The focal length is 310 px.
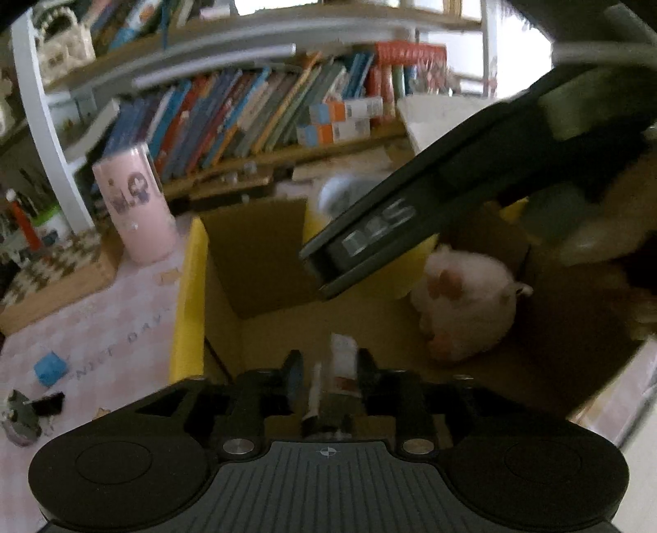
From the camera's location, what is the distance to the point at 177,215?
48.2 cm

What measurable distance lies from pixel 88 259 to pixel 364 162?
49.1 centimetres

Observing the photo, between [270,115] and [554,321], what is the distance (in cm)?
57.5

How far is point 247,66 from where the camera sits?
45.2 centimetres

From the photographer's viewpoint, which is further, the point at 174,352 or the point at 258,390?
the point at 174,352

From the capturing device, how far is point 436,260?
0.225m

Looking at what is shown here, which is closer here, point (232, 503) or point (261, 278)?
point (232, 503)

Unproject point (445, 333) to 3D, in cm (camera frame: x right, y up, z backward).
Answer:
(8.4, -3.7, -21.1)

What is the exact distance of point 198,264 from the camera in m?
0.182

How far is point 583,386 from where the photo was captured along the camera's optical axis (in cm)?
14.9

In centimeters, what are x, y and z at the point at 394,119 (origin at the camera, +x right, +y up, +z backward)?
(14.0, 35.5, -59.0)

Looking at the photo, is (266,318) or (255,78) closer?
(266,318)

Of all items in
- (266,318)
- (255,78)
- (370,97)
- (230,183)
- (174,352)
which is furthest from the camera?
(370,97)

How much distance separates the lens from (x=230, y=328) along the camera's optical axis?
0.238m

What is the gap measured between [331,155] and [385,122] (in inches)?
5.91

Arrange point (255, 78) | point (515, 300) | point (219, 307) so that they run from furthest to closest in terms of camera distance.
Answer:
point (255, 78), point (219, 307), point (515, 300)

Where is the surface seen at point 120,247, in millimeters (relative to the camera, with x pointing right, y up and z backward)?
(-345, 59, -417)

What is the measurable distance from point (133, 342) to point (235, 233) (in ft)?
0.585

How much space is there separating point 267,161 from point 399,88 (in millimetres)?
350

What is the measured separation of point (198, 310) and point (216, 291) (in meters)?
0.068

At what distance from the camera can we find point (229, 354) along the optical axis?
20.7 cm

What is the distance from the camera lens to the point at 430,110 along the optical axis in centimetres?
47.7

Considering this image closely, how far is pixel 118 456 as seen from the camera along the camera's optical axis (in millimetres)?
47
